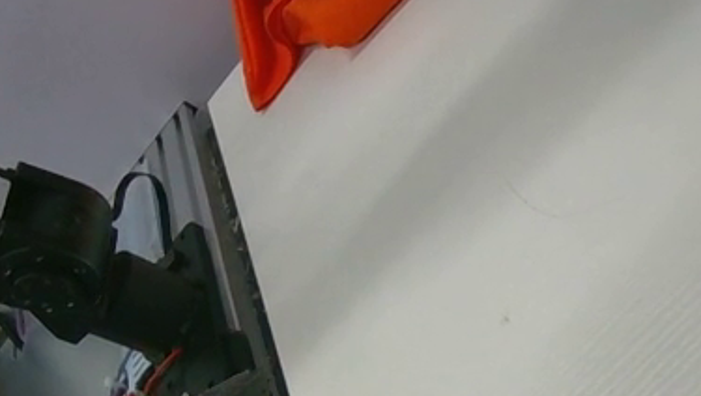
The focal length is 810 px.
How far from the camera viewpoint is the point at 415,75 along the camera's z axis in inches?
21.89

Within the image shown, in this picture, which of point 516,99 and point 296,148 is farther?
point 296,148

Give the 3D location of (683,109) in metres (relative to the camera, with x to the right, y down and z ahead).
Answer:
(0.152, -0.042, 0.356)

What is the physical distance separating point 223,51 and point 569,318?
0.589 metres

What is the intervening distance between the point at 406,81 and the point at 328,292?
0.155m

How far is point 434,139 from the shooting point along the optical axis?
1.643ft

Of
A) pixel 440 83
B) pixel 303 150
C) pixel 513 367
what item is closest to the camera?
pixel 513 367

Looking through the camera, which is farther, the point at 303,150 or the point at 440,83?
the point at 303,150

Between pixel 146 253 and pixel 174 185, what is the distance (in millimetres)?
66

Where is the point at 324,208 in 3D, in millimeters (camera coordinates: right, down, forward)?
(-15, 8, 565)

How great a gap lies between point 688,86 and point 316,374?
0.263 meters

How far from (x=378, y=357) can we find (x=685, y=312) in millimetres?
187

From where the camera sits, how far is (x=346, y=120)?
0.599m

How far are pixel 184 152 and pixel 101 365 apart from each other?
20.7 centimetres

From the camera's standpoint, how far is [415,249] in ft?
1.520

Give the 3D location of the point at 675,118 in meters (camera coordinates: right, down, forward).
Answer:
(0.149, -0.038, 0.358)

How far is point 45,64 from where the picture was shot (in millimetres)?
830

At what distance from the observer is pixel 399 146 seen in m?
0.530

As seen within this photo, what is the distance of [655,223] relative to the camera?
33.7cm

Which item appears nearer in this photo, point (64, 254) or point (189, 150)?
point (64, 254)

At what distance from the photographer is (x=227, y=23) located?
847 millimetres

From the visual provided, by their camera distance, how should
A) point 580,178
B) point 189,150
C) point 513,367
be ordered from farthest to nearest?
point 189,150
point 580,178
point 513,367

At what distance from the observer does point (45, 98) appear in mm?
846
